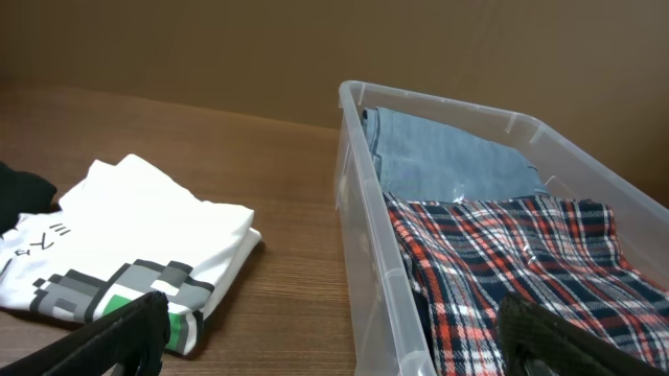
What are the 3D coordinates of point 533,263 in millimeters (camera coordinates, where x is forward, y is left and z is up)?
(252, -149, -56)

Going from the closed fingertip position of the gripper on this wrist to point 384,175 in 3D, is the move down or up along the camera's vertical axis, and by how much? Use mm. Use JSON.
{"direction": "up", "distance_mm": 47}

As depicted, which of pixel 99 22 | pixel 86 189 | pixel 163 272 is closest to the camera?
pixel 163 272

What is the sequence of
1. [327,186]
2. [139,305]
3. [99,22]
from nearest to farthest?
1. [139,305]
2. [327,186]
3. [99,22]

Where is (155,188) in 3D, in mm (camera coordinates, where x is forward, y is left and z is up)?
(330, 176, 1)

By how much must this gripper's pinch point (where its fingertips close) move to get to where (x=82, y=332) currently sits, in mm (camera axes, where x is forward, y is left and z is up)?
(-26, 51, 4)

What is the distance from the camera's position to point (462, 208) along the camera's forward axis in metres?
0.284

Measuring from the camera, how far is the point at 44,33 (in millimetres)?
515

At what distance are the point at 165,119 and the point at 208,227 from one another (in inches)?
12.29

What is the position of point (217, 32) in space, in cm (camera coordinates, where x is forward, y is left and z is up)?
(52.3, 18.2, 24.3)

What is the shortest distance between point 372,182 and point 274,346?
14.8cm

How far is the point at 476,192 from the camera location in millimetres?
354

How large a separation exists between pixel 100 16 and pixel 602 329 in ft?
2.268

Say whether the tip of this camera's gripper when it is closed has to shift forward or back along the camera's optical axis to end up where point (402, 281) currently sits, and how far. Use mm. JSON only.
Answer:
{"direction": "forward", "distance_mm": 63}

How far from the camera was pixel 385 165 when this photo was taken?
0.339 metres

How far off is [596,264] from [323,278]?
23.6 centimetres

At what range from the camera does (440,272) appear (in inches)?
7.90

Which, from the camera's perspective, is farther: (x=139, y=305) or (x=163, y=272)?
(x=163, y=272)

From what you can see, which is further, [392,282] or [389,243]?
[389,243]

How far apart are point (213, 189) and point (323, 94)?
0.907ft

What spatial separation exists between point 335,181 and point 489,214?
228 mm

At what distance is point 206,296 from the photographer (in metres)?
0.248

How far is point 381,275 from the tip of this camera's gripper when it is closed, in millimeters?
73

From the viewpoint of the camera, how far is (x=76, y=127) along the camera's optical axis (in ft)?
1.503

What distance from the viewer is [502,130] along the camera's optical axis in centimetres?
45.5

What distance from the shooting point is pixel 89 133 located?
0.455m
